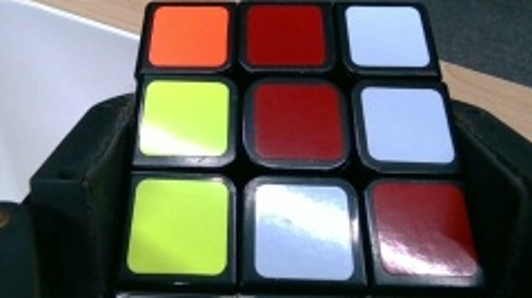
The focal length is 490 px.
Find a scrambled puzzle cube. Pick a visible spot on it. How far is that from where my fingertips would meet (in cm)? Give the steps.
Where the fingertips would meet: pixel (282, 141), depth ~ 11.2 cm
Scrambled puzzle cube: pixel (292, 147), depth ~ 8.7 cm
Ahead = object depth - fingertip depth = 8.7 - 11.2 = -2.5 cm
Right of the fingertips ~ 0.0 cm
Down from the fingertips ~ 0.0 cm
Total distance = sqrt(ahead**2 + right**2 + down**2) = sqrt((-2.5)**2 + 0.0**2 + 0.0**2) = 2.5 cm
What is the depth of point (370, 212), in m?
0.08
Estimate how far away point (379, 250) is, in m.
0.08
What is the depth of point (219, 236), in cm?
8.0
